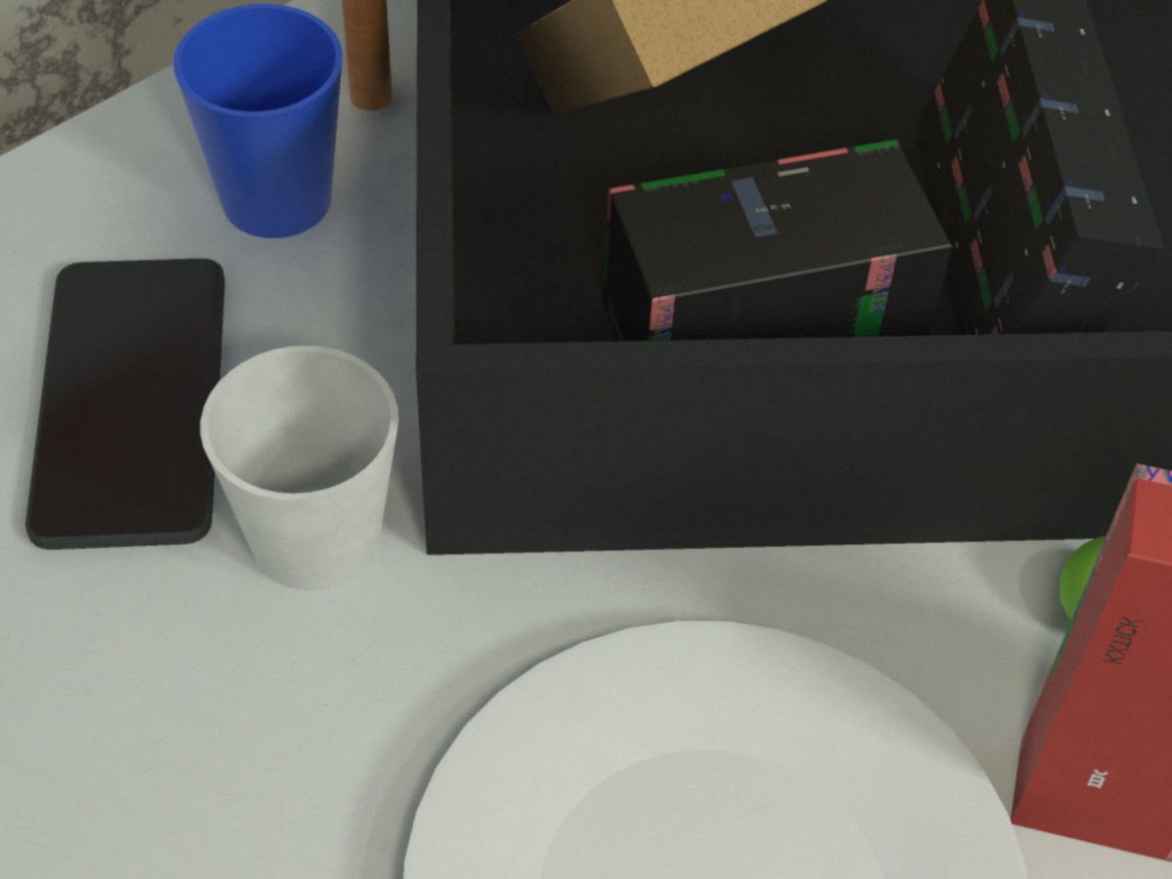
Input: How far off is the cup seen at column 305, row 447 from whoever took this picture?
Output: About 82.0 cm
Input: Hey, which is nearer the camera, the spot at pixel column 534, row 385 or the spot at pixel column 908, row 157?
Output: The spot at pixel column 534, row 385
Input: Depth estimate for the box seen at column 776, row 251, please.
Output: About 82.7 cm
Input: What is the direct line distance between the cup seen at column 305, row 447 and the spot at pixel column 534, row 385?
Output: About 13.1 cm
Input: Estimate the distance from the camera to the phone seen at column 127, row 405.
Output: About 85.4 cm
